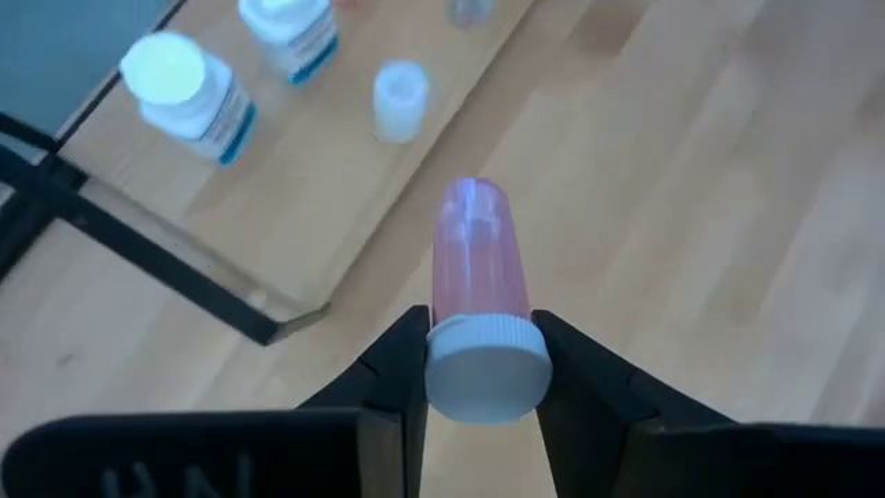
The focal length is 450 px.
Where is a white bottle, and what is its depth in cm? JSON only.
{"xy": [195, 103], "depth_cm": 23.7}
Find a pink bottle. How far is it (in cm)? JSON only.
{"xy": [490, 368], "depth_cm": 8.4}
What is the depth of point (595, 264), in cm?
39.5
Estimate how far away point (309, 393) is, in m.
0.346
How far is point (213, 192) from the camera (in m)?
0.305
